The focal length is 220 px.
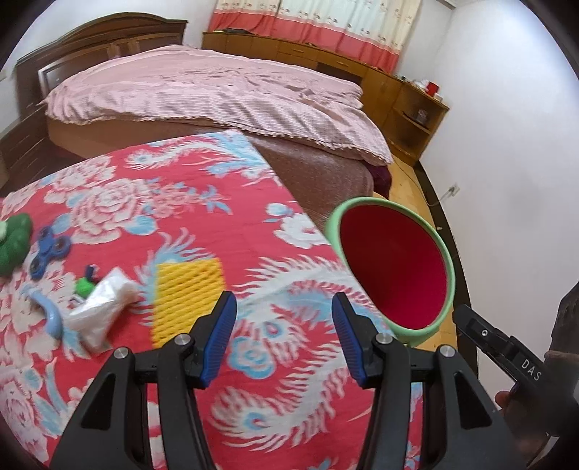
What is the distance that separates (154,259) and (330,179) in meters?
0.55

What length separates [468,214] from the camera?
1.08 m

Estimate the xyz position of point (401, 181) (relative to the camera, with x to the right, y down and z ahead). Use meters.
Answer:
(0.996, -0.507, 1.707)

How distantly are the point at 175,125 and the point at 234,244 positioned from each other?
0.62 metres

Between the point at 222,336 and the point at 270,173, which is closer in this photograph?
the point at 222,336

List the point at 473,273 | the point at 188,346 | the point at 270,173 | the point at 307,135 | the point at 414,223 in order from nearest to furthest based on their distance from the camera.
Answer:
the point at 188,346 < the point at 270,173 < the point at 414,223 < the point at 307,135 < the point at 473,273

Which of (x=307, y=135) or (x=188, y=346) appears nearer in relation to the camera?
(x=188, y=346)

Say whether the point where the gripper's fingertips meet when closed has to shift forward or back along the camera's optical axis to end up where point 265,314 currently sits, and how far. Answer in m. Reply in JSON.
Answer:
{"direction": "forward", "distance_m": 0.050}

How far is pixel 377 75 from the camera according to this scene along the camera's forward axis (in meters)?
1.95

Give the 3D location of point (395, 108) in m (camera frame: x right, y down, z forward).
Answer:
(1.201, -1.449, 1.929)

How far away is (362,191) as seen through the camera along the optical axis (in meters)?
0.66

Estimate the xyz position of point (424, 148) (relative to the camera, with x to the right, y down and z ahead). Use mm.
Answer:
(1419, -942, 1840)

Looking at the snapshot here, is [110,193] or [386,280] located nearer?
[110,193]

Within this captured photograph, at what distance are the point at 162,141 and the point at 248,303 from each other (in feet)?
1.02

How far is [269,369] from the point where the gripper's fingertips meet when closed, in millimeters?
70

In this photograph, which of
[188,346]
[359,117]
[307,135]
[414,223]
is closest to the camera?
[188,346]

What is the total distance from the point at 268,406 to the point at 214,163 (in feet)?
0.99

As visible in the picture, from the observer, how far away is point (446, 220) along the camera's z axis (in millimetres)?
1294

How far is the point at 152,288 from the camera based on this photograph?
0.546ft

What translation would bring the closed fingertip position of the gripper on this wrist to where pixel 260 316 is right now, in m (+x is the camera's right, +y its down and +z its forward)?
(-0.022, 0.030, 0.047)

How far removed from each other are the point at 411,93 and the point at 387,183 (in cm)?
202.6

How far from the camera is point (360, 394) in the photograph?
0.15m

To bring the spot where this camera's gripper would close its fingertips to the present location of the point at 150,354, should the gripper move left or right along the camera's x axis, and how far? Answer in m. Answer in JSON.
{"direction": "left", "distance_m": 0.054}

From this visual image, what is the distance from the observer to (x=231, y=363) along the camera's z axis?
14.8cm

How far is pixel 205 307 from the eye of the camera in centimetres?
15.7

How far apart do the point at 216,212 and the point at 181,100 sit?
25.76 inches

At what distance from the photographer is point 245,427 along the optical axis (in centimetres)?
11.7
